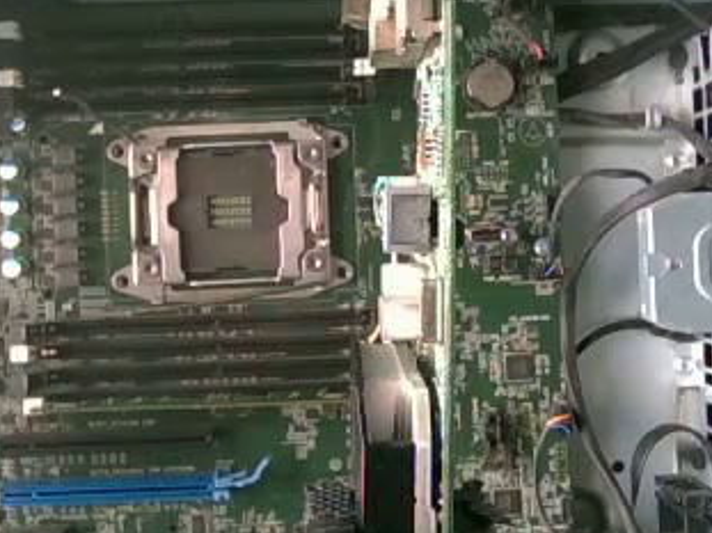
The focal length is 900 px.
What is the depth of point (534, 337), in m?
0.39
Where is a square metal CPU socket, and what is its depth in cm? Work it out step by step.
Pixel: (227, 197)
Opposite edges: (131, 216), (328, 209)
Size in the image = √((328 - 131)² + (216 - 209)²) = 197 px
Physical size ≈ 8.3 cm
Depth = focal length · physical size / size in the image = 900 · 8.3 / 197 = 37.9 cm
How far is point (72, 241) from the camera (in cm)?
38.2
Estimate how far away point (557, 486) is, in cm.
39.0
